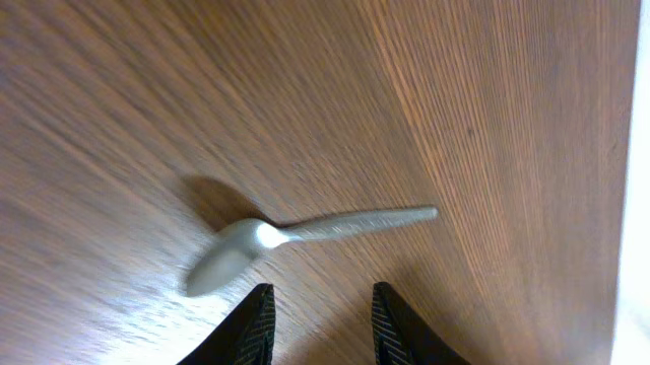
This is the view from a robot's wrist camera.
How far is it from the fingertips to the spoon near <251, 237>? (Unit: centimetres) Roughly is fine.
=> Around 6 centimetres, I'd say.
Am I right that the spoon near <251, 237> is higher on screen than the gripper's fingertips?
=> Yes.
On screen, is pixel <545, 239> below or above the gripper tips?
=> Pixel <545, 239> appears above the gripper tips in the camera image.
